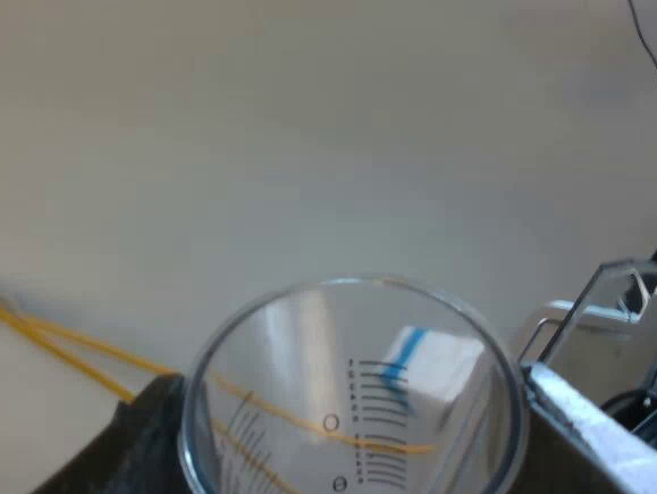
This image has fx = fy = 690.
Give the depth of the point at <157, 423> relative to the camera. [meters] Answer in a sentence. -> Relative to the camera, the point at <157, 423> sits at a depth of 0.097 meters.
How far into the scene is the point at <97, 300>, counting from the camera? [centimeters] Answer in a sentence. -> The distance from the camera to the point at <97, 300> is 89.8 centimeters.
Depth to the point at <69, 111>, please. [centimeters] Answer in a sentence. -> The range from the camera to the point at <69, 111> is 87.2 centimeters.
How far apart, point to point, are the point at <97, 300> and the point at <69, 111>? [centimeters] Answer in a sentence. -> The point at <97, 300> and the point at <69, 111> are 24.1 centimeters apart.
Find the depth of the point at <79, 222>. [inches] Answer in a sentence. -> The point at <79, 222> appears at a camera distance of 34.8 inches.
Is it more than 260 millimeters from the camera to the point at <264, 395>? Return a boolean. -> false
